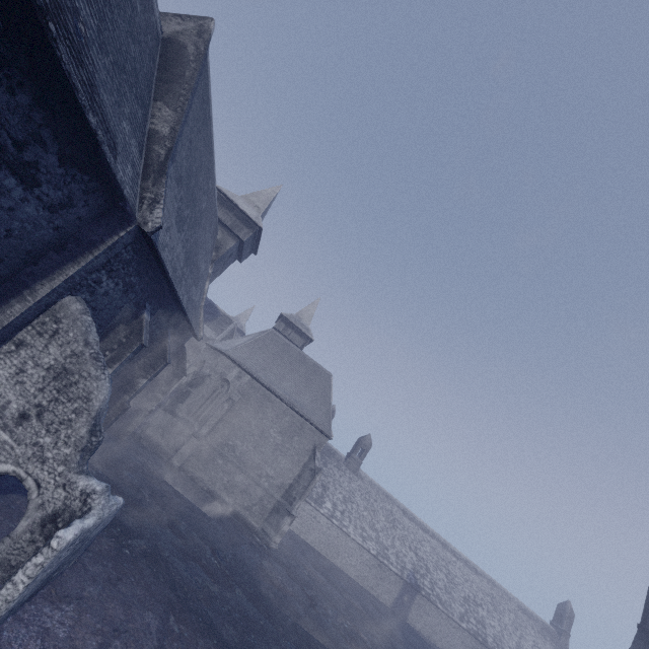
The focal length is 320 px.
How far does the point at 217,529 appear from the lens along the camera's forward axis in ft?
55.3

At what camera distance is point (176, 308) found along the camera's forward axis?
14.8 m

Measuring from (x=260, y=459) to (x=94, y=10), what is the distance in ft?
72.7

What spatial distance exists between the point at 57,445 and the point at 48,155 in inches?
227

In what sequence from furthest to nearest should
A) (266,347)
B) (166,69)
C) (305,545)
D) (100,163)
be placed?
(305,545) → (266,347) → (166,69) → (100,163)

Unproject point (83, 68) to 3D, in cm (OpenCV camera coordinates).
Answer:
(-374, -398, 504)

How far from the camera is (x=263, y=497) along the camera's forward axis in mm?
21266

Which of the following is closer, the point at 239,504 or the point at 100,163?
the point at 100,163

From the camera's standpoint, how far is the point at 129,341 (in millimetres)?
11203

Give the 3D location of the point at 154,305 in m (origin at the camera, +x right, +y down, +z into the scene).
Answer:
(-6.57, -0.73, 12.55)

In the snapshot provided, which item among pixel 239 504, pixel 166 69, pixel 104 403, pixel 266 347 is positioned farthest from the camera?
pixel 266 347

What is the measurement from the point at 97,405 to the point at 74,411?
436mm

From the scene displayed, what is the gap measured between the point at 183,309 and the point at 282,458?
13294 mm

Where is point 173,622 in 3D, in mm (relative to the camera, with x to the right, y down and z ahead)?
(-3952, 7810, 8516)

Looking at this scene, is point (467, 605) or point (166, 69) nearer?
point (166, 69)

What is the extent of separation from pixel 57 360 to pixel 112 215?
367cm

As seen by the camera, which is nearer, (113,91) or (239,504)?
(113,91)

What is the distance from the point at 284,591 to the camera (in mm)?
15953

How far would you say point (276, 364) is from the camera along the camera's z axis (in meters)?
26.0

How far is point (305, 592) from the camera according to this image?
18094mm

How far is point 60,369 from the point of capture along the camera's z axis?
24.1ft

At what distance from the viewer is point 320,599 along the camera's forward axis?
744 inches

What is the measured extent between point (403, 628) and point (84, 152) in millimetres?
38786
